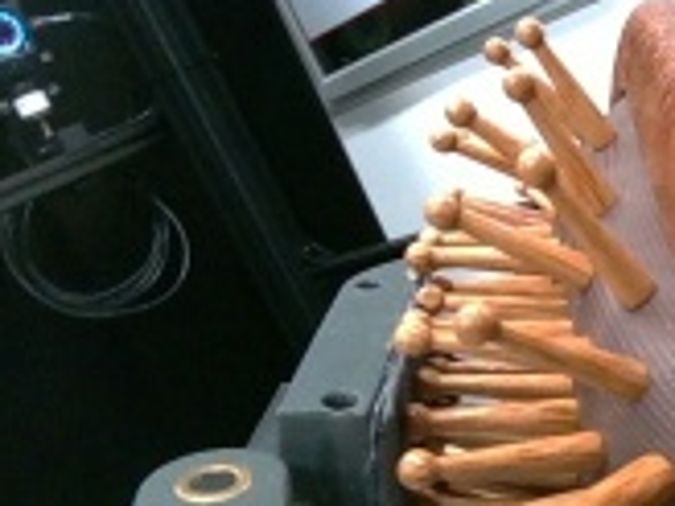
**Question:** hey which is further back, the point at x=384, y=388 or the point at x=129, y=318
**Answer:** point at x=129, y=318

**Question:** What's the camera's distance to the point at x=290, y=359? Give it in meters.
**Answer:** 1.60

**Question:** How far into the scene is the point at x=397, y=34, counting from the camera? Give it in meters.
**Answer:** 1.52

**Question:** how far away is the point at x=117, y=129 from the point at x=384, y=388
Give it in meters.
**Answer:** 1.43

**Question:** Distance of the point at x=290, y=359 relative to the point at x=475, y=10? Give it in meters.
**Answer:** 0.67

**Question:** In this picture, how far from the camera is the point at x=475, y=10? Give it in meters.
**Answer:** 1.40

